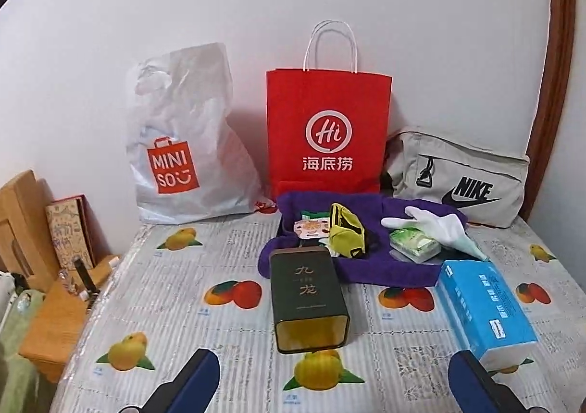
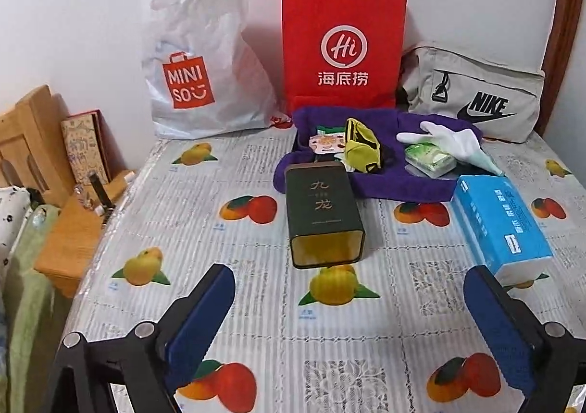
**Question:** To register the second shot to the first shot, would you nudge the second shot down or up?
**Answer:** down

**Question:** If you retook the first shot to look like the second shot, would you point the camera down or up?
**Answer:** down

